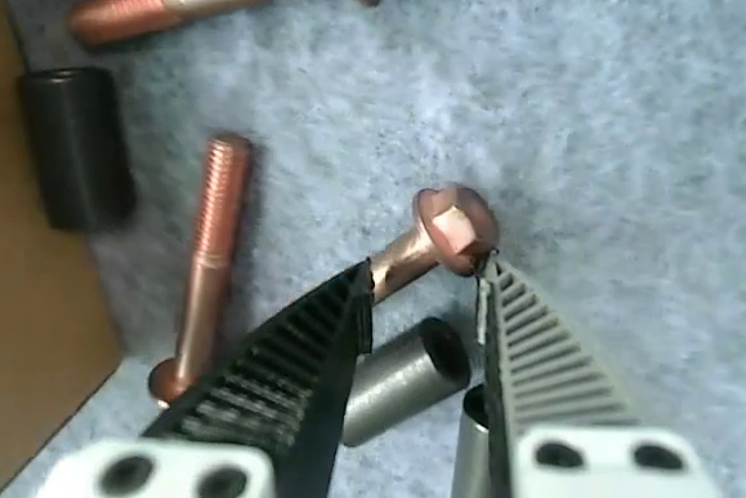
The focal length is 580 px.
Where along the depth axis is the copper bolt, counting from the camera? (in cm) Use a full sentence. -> Seen from the camera, the copper bolt lies at a depth of 12.1 centimeters.
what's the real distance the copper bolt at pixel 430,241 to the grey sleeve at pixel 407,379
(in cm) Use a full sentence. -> From the copper bolt to the grey sleeve at pixel 407,379 it is 3.6 centimeters.
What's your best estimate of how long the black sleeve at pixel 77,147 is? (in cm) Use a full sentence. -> Taking its longest dimension, the black sleeve at pixel 77,147 measures about 3.7 centimeters.
